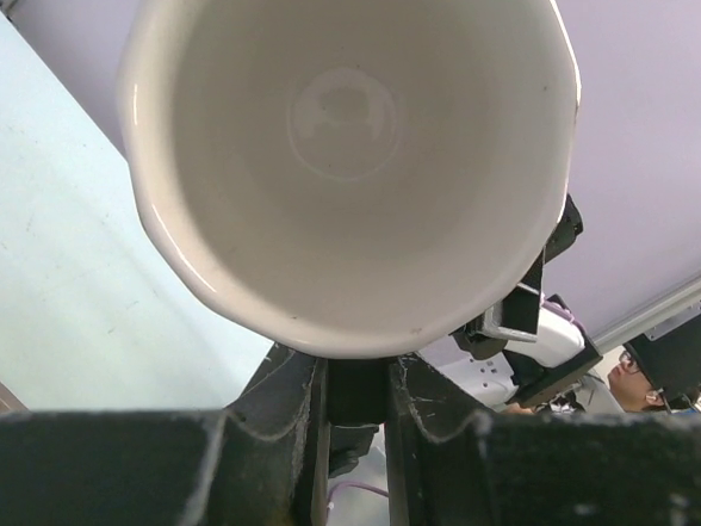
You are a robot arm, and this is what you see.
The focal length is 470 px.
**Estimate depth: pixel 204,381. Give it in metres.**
That's 0.582 metres.

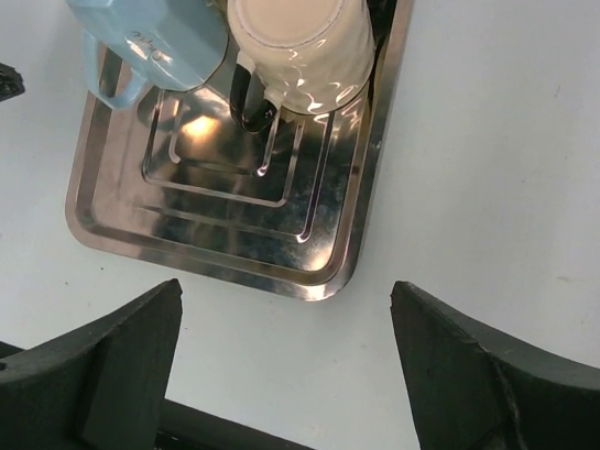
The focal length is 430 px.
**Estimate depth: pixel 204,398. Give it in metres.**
That's 0.340 metres.

